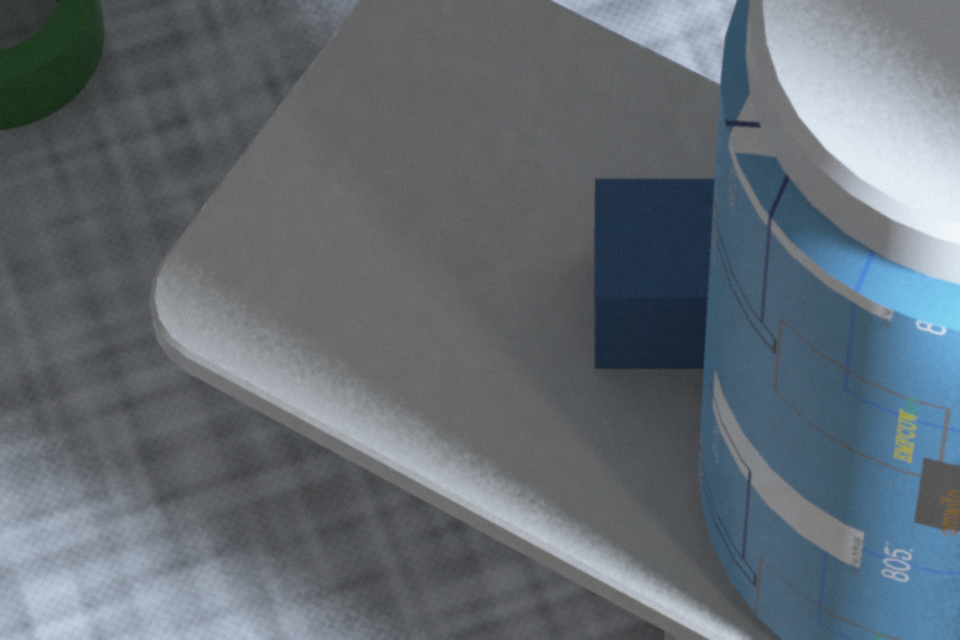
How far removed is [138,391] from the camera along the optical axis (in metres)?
0.91

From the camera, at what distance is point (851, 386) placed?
674 mm

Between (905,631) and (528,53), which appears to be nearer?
(905,631)

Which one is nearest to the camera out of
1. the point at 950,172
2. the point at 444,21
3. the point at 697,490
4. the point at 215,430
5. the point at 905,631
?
the point at 950,172

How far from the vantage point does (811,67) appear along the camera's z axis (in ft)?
2.12

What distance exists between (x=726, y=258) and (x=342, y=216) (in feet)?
0.45

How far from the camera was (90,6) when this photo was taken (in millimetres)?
930

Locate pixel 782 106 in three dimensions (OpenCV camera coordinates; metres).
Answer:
(0.044, -0.031, 0.645)

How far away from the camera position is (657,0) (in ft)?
3.12

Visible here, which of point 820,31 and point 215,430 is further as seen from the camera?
point 215,430

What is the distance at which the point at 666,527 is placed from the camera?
779 mm

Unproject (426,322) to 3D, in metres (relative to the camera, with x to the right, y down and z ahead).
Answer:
(-0.010, 0.000, 0.801)

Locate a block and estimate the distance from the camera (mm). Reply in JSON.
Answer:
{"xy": [651, 272], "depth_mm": 777}

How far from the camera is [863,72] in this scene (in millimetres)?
646

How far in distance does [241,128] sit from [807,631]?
0.23 m

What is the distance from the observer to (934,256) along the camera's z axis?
639mm

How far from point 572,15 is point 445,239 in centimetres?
5.5

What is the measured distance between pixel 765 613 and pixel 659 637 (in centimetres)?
11.6
